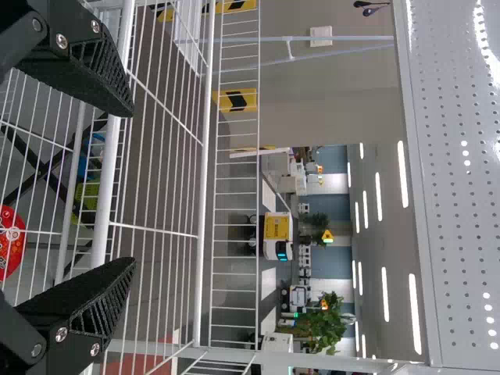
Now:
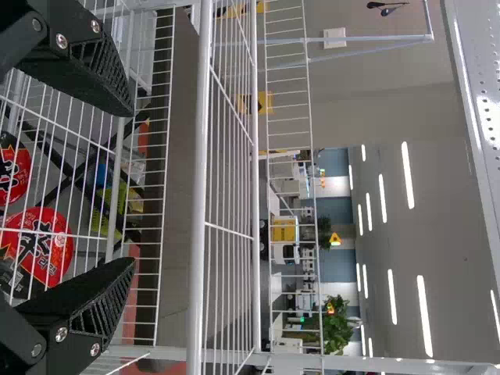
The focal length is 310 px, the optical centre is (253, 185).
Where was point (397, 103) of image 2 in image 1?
[395, 102]
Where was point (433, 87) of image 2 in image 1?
hidden
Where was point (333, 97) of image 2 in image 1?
[331, 94]
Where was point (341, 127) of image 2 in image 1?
[339, 125]
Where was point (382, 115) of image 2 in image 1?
[380, 113]
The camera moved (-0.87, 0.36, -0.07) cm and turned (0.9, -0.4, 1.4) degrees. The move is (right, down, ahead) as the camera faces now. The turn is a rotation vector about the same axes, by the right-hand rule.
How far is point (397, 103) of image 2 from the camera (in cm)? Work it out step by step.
In image 1: (395, 102)
Lens distortion: small
With the camera's turn undone = (395, 102) rotated by (-0.9, 0.4, -1.4) degrees = (395, 103)
Disparity in x = 395 - 397 = -2 px, too small to triangulate
Depth by eye ≈ 166.4 cm
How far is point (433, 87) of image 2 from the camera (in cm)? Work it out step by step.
In image 1: hidden, so can't triangulate
Depth by eye ≈ 152.8 cm
